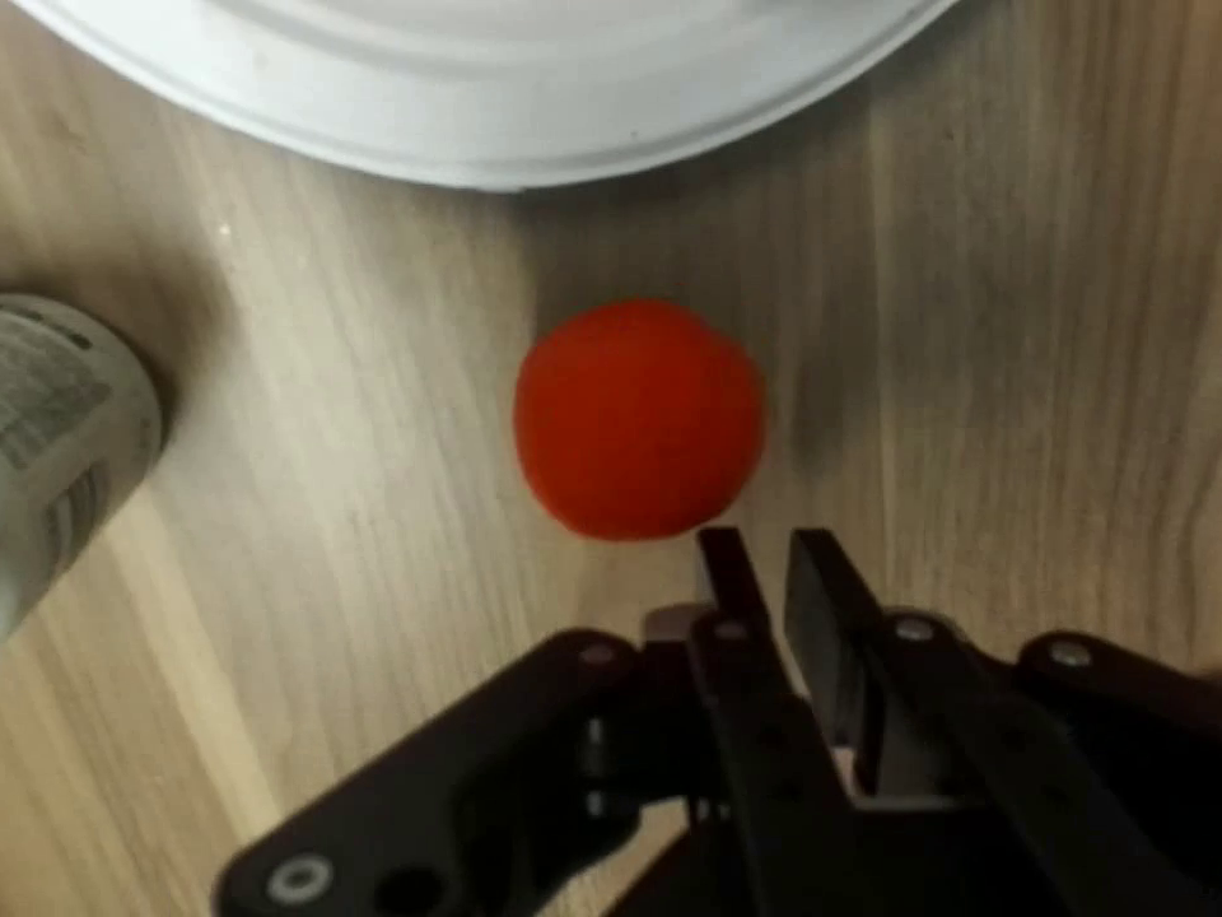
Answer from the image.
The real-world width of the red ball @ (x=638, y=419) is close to 4.1 centimetres.
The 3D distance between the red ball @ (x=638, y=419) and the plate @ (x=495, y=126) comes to 5.3 centimetres.
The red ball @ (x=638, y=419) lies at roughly 14.5 centimetres from the camera.
